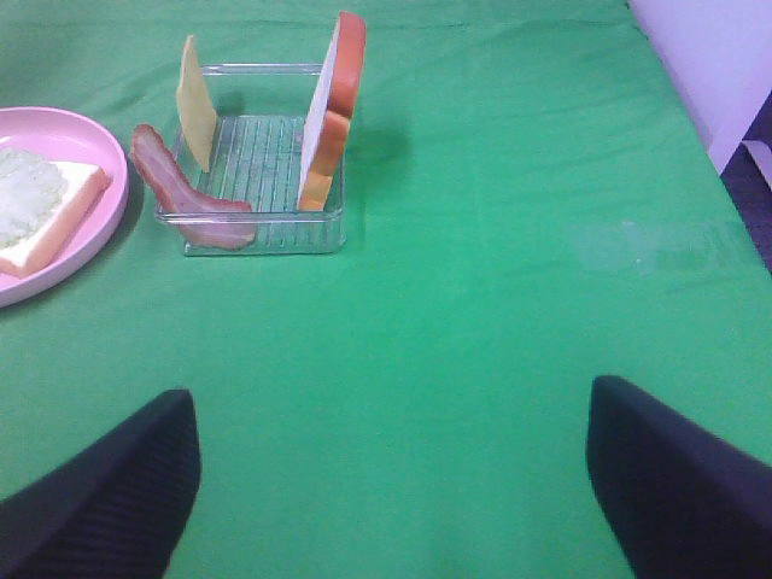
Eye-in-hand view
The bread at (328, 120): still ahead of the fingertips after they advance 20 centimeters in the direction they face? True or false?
True.
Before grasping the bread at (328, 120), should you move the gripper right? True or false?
False.
